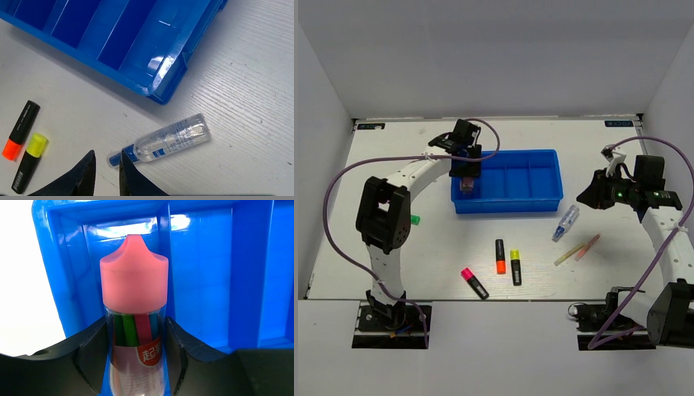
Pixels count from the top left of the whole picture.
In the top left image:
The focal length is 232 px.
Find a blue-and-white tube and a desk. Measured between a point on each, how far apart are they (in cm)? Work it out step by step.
Blue-and-white tube: pixel (168, 141), depth: about 26.7 cm
Desk: pixel (258, 74), depth: about 26.1 cm
Difference across the image: about 12.8 cm
Depth difference = 26.7 - 26.1 = 0.6 cm
Straight-line distance = sqrt(difference across the image^2 + depth difference^2) = sqrt(12.8^2 + 0.6^2) = 12.8 cm
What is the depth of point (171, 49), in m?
0.218
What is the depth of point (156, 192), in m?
0.085
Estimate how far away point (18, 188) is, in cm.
37.8
